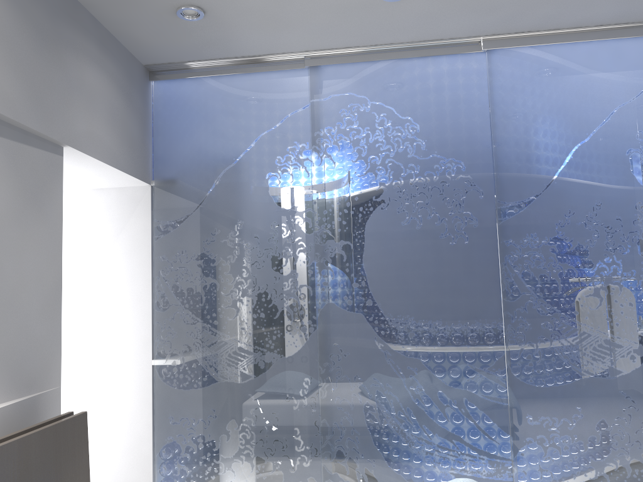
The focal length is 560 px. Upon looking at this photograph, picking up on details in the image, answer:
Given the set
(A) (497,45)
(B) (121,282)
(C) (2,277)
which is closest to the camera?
(C) (2,277)

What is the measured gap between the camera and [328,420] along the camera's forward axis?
3242 millimetres

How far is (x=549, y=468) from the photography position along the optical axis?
3.05 metres

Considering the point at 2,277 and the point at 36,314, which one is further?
the point at 36,314

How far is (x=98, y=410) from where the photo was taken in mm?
3467

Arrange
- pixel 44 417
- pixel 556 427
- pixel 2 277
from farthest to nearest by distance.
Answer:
pixel 556 427
pixel 44 417
pixel 2 277

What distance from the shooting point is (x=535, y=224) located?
10.4 feet

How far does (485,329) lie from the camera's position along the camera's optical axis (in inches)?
125

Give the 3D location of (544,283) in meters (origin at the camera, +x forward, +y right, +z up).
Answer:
(3.14, 1.25, -0.24)

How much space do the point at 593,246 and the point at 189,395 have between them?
251 cm

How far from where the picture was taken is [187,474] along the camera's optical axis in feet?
11.0

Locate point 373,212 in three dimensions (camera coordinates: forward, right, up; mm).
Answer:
(3315, 312, 170)

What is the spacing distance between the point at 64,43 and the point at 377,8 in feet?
5.10

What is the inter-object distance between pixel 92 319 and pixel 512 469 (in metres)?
2.66

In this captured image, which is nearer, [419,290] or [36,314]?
[36,314]

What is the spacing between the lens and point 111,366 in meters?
3.48

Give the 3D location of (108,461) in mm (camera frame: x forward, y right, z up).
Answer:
(3430, -1313, -1359)

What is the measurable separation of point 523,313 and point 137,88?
2646mm

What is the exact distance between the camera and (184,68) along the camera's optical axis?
3568mm

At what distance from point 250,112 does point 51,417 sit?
204cm

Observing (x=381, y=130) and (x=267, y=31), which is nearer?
(x=267, y=31)

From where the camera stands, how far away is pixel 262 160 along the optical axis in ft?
11.3

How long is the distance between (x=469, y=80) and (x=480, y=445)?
212cm
